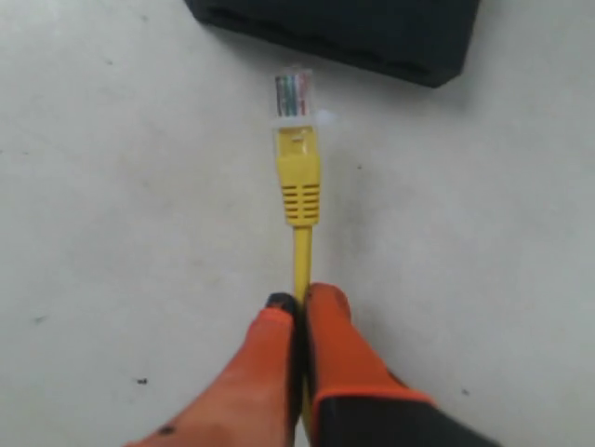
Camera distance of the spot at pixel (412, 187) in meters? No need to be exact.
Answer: It's 0.16 m away.
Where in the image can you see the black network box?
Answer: (372, 32)
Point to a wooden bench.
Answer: There isn't a wooden bench in this view.
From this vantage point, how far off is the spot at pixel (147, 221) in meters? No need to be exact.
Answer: Estimated at 0.15 m.
